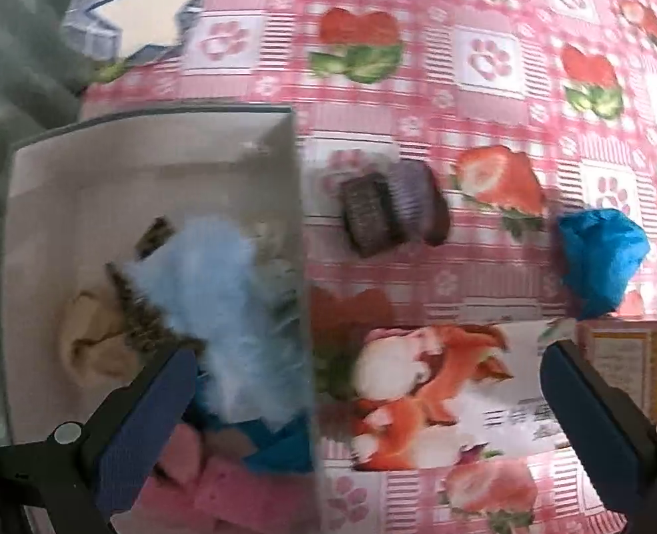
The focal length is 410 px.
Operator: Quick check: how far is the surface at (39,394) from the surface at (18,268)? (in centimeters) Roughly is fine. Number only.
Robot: 9
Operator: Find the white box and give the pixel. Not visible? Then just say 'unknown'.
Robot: (45,200)
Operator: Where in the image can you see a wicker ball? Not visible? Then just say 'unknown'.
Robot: unknown
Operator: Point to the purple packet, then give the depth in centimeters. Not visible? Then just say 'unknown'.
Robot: unknown
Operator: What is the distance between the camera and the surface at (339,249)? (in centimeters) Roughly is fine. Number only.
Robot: 31
